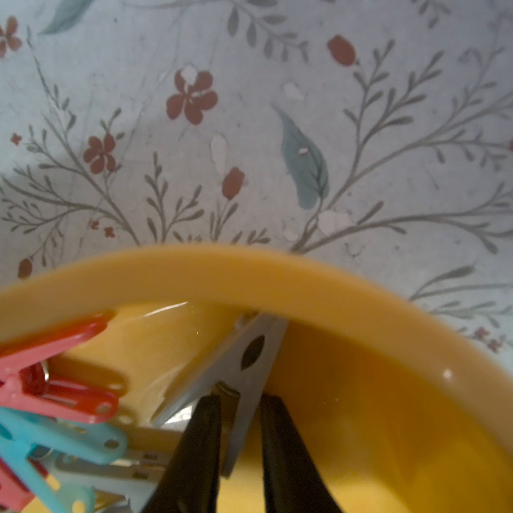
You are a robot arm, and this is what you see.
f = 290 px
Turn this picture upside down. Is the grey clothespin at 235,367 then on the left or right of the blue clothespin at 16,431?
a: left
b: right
a
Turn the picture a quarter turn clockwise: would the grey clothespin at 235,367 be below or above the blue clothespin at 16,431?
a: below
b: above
a
